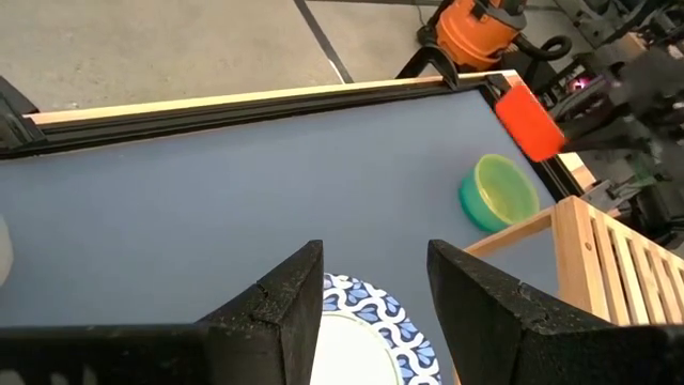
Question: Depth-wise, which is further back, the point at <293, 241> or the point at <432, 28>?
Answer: The point at <432, 28>.

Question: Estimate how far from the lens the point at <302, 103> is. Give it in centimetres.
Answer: 47.2cm.

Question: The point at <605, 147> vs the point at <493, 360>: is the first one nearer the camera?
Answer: No.

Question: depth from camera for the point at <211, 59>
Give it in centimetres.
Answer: 157.5cm.

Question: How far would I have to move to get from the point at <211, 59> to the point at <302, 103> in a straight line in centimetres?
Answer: 133.2cm.

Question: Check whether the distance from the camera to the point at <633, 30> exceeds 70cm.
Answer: Yes.

